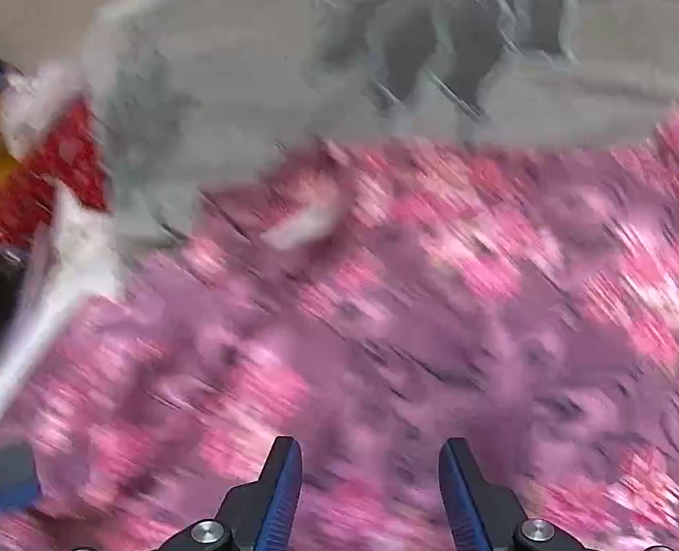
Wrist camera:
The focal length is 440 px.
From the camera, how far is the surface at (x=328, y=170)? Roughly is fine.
25 centimeters
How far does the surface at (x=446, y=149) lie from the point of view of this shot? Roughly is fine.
23 centimeters
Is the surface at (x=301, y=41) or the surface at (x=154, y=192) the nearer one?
The surface at (x=301, y=41)
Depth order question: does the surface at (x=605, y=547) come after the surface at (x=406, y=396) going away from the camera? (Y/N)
N
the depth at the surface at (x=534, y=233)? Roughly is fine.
18 centimeters
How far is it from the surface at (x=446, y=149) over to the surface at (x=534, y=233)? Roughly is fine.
8 centimeters
